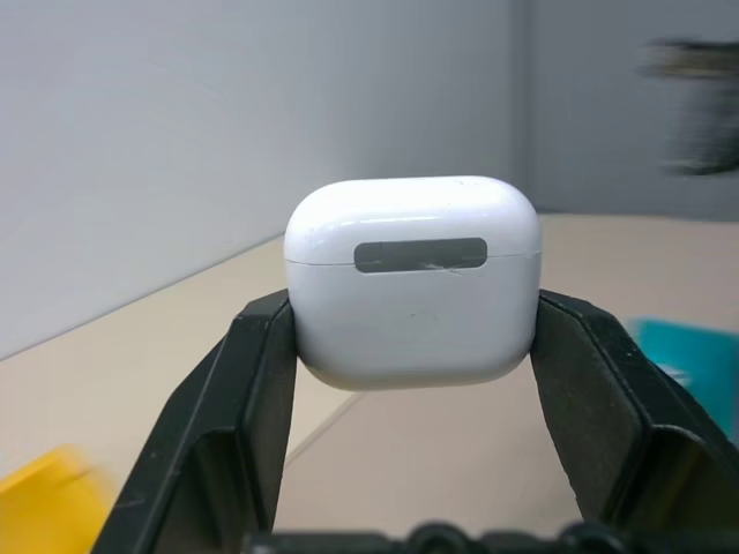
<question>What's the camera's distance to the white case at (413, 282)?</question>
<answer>About 3.3 inches.</answer>
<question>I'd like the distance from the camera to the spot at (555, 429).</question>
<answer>About 3.3 inches.</answer>
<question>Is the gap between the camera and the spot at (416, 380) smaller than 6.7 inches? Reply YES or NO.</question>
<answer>YES.</answer>
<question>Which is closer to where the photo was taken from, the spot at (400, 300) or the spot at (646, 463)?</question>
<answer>The spot at (646, 463).</answer>
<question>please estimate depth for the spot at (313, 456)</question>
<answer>About 12.5 inches.</answer>
